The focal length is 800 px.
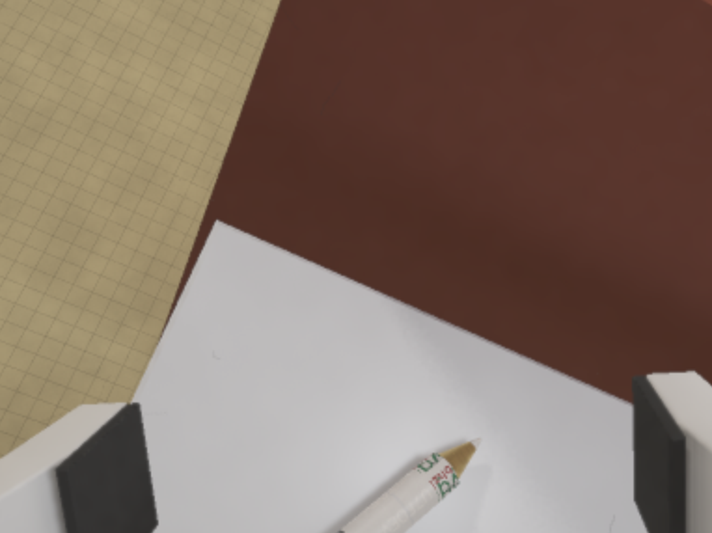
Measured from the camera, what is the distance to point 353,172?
0.361 metres

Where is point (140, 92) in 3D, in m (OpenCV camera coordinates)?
(-0.250, -0.204, 0.981)

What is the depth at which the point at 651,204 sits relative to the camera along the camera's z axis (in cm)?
30.0

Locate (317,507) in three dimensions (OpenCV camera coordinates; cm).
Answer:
(-1.4, 8.9, 30.0)

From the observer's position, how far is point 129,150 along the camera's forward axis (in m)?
0.958

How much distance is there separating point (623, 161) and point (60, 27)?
852 mm

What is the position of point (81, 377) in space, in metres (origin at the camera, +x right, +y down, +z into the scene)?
(-0.283, 0.116, 0.874)

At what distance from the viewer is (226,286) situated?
1.031 feet

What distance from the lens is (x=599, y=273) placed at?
1.198ft

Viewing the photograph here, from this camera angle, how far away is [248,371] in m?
0.308

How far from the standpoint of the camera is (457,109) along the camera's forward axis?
0.290 meters

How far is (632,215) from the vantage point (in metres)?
0.312

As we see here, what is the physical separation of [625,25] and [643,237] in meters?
0.122

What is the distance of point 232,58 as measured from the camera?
102.8 cm
